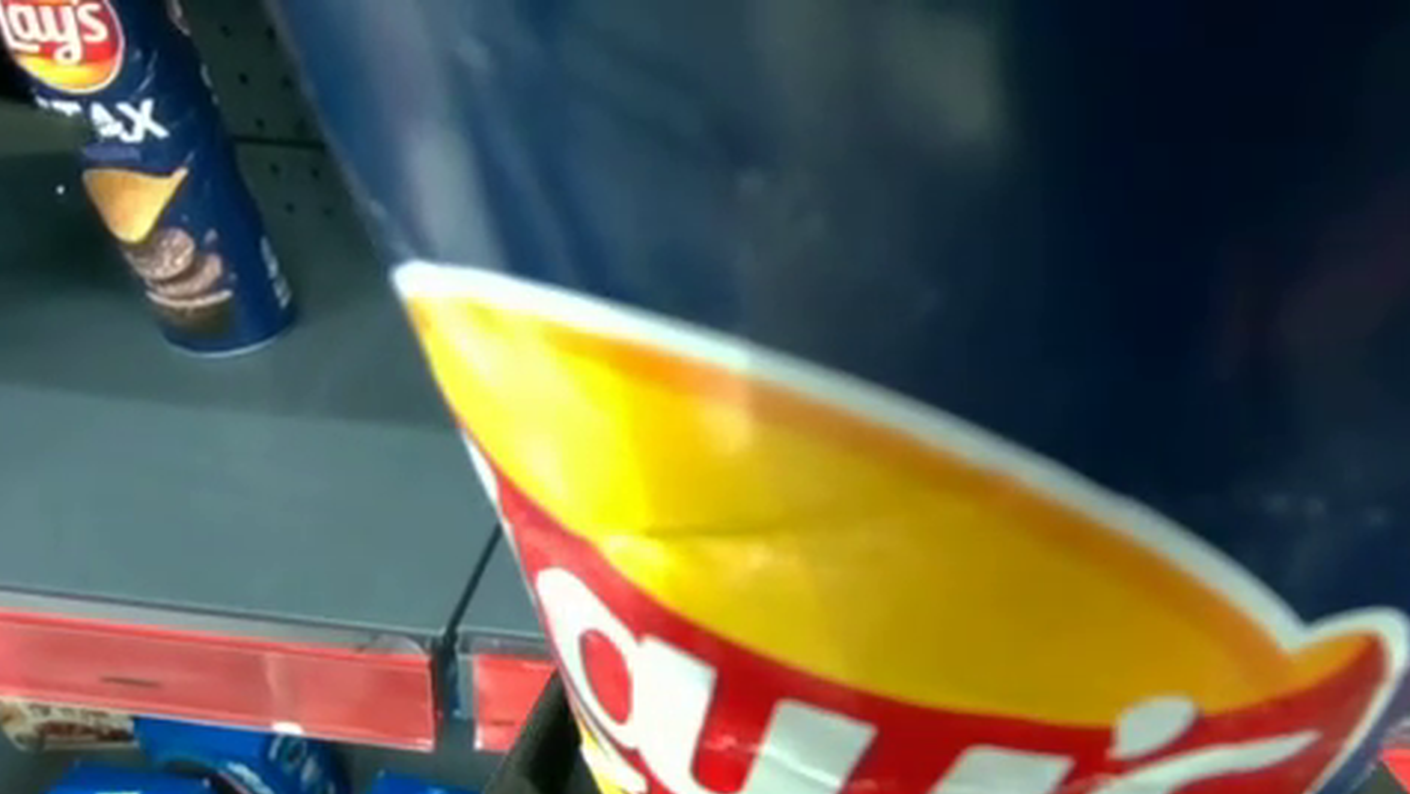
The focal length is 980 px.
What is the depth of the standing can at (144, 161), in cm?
44.2
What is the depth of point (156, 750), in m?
0.637
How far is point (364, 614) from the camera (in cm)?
38.0
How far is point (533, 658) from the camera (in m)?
0.375
